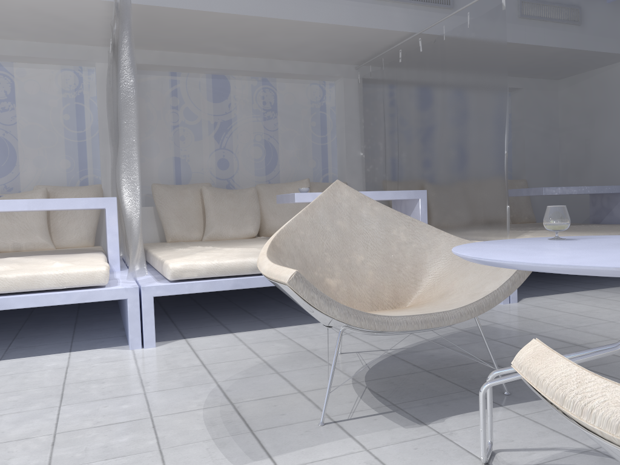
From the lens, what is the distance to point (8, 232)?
12.8 ft

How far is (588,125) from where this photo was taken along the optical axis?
576 cm

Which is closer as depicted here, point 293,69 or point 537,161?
point 293,69

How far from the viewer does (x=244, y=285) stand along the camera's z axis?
273 centimetres

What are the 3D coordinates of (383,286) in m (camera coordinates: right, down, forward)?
(0.29, 0.21, 2.09)

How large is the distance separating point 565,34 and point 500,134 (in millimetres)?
2150

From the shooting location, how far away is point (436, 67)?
400cm

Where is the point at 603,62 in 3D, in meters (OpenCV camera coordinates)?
(2.93, -1.70, 5.37)

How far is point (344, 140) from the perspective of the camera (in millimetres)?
5161

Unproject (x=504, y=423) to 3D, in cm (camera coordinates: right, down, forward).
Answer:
(56, 55, 155)

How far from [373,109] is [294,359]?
10.3 feet

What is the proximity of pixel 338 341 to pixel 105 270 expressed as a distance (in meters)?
1.39

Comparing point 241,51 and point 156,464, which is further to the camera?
point 241,51

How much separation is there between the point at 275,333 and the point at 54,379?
1057 mm

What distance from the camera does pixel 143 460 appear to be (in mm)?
1400

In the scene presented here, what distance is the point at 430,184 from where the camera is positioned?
162 inches

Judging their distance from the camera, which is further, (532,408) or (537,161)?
(537,161)

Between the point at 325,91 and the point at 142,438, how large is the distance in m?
4.27

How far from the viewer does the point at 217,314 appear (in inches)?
132

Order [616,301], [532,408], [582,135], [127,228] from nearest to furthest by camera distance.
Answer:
[532,408], [127,228], [616,301], [582,135]

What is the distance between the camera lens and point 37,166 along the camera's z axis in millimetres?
4359

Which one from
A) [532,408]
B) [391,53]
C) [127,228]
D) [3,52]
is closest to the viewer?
[532,408]

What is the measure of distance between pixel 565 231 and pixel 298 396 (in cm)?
300
